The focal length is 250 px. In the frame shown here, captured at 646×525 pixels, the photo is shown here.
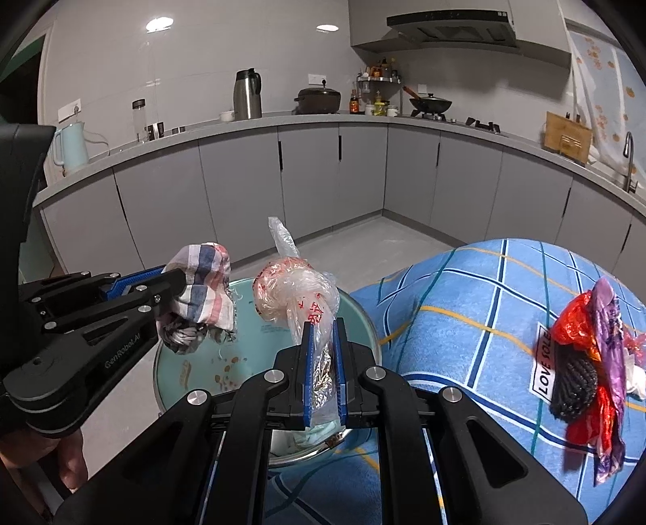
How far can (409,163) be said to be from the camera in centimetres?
149.2

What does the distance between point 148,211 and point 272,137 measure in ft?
2.174

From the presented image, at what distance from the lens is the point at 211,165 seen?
960 millimetres

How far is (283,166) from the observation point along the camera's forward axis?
1.189m

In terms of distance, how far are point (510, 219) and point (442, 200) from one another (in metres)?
0.463

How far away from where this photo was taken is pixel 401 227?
1718 millimetres

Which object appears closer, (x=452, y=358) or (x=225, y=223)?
(x=452, y=358)

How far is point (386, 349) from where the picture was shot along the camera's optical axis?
0.275 meters

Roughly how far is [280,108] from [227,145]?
85.5 centimetres

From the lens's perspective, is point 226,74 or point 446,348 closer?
point 446,348

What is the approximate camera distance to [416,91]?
164.1cm

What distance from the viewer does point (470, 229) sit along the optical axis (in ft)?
4.318

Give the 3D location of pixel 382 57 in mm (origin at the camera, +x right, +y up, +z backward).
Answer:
(583, 1945, -1673)

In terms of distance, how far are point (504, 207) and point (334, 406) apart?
4.768ft

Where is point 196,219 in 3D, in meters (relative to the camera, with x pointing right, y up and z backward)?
(-0.564, 0.211, -1.031)

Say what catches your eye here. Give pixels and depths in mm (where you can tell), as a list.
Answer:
- blue checked tablecloth [464,307]: 217 mm
- knotted clear plastic bag [295,297]
- teal bowl [170,380]: 196 mm

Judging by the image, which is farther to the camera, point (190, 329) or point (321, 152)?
point (321, 152)

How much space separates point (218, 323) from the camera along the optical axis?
0.185m
